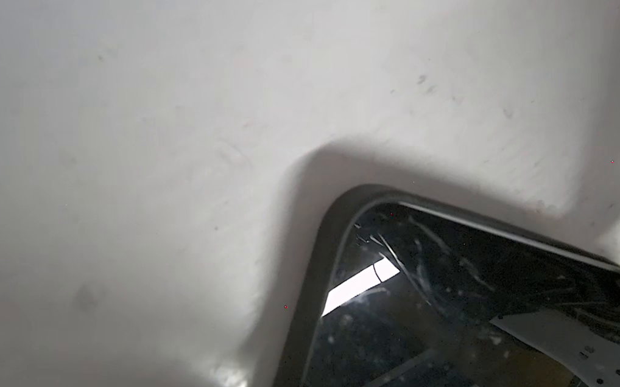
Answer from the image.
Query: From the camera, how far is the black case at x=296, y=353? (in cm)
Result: I'd say 9.0cm.
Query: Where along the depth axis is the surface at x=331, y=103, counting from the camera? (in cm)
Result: I'd estimate 8.9cm.
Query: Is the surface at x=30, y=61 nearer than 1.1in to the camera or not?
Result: no
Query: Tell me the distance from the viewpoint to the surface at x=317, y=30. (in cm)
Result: Estimated at 8.5cm.
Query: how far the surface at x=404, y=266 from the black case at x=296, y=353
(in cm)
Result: That's roughly 3.1cm.
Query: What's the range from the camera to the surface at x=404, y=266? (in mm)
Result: Estimated at 96mm.
